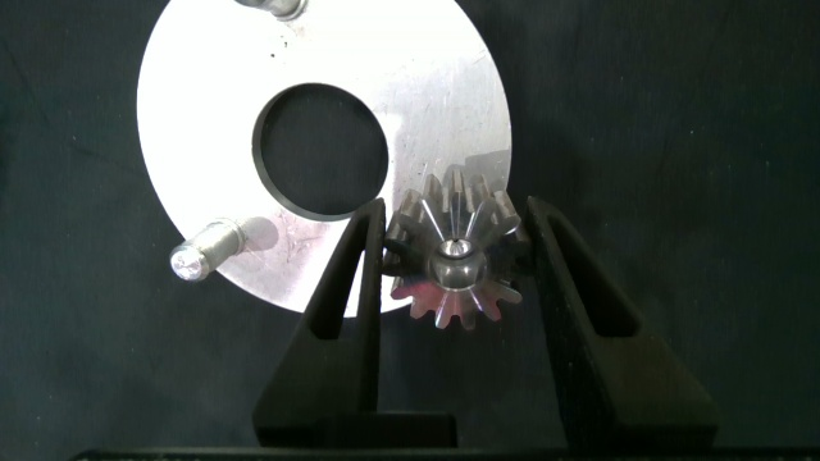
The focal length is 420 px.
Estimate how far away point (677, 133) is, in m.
0.144
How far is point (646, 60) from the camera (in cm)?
13.7
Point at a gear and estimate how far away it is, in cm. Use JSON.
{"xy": [454, 238], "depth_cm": 10.7}
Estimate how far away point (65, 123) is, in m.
0.162
